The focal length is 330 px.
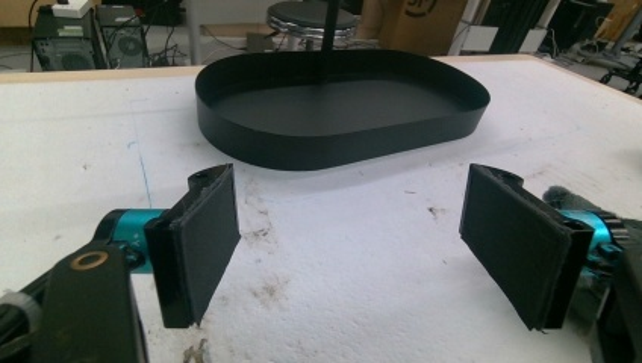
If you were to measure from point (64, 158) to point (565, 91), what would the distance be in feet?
1.99

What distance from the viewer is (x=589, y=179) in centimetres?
29.5

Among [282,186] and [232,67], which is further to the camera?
[232,67]

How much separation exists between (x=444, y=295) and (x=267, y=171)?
0.458 ft

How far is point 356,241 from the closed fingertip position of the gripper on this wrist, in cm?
9.1

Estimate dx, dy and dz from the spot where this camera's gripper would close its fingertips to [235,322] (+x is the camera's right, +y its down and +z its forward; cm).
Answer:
(-4.9, 5.7, 3.6)

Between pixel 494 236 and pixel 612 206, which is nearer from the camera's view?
pixel 494 236

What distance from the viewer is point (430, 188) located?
250 mm

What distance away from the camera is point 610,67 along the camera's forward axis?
3.05m

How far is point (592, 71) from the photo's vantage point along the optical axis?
307.3 cm

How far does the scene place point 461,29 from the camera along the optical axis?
2071 mm

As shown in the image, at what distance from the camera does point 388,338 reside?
155 mm

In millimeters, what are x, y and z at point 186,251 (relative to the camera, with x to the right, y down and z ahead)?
(-29, 15, 70)

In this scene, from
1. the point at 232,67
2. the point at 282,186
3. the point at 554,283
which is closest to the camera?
the point at 554,283

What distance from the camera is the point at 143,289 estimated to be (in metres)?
0.15

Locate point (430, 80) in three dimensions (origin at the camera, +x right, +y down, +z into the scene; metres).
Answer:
(0.133, -0.123, 0.398)

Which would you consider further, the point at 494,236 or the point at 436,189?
the point at 436,189

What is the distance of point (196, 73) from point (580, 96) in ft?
1.73

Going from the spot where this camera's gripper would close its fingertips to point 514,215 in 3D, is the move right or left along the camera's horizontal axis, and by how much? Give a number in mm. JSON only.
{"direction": "right", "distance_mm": 38}

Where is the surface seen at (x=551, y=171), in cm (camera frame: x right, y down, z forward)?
(20.8, -0.9, 29.4)

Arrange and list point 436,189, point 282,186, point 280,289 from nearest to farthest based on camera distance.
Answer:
point 280,289
point 282,186
point 436,189

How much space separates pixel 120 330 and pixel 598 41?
4.86 m

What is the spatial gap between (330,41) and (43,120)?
0.26m

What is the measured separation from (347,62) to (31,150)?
29.8 centimetres

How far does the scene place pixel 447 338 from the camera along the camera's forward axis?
15.9 cm

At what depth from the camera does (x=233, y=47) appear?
2.19 metres

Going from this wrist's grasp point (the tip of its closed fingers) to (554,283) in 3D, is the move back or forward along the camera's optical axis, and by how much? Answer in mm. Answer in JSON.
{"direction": "back", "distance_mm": 44}
